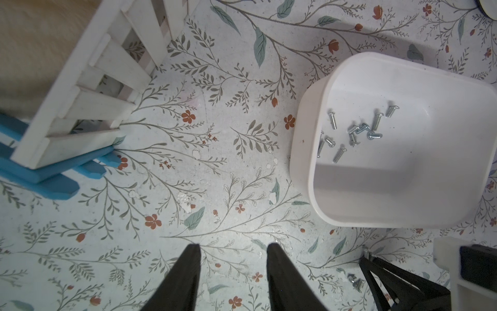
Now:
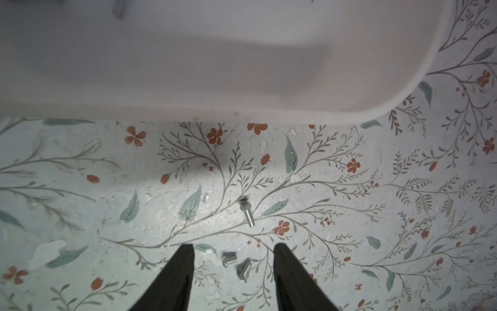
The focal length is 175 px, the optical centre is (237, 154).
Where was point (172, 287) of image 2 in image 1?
on the gripper
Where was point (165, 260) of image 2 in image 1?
[327, 277]
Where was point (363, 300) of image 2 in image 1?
out of view
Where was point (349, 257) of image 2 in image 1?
hidden
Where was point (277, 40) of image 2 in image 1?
[400, 173]
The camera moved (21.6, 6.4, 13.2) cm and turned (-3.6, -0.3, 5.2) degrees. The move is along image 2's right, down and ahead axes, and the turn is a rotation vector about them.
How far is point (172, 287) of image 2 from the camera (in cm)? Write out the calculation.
Match in image 1: it moves with the camera, so can't triangulate
Depth ≈ 6.6 cm
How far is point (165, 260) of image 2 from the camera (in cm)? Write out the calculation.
Match in image 1: (327, 277)
Lens distortion: small, but non-square pixels can throw off triangulation
Depth ≈ 14.7 cm
